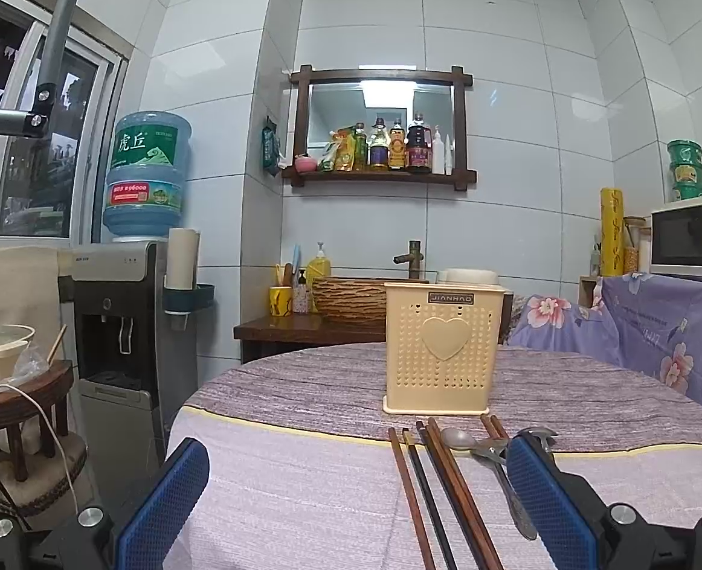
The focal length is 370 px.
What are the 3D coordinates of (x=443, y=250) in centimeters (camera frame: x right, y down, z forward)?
(36.6, -14.1, 145.1)

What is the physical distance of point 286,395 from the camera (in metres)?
0.475

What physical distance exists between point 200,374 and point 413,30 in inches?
67.54

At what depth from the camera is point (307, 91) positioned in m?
1.468

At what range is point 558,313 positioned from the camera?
94.6cm

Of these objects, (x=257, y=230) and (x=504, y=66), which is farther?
(x=504, y=66)

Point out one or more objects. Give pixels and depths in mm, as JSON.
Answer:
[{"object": "spoons", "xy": [491, 449], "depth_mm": 297}, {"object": "yellow holder", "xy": [440, 350], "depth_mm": 412}]

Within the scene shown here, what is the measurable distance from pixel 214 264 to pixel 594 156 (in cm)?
164.1

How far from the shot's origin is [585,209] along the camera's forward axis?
1370mm

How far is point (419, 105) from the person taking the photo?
144.9 cm

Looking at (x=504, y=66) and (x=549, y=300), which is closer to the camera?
(x=549, y=300)

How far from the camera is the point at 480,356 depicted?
1.348 feet

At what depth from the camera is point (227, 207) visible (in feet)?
3.699

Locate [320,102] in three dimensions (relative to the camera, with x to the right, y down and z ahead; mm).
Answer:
(-135, -811, 1499)

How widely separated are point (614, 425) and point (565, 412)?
7.3 centimetres

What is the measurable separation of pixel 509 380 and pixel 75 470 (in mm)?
732

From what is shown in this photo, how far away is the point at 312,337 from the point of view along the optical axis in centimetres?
104.2

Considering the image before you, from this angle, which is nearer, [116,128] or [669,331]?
[669,331]
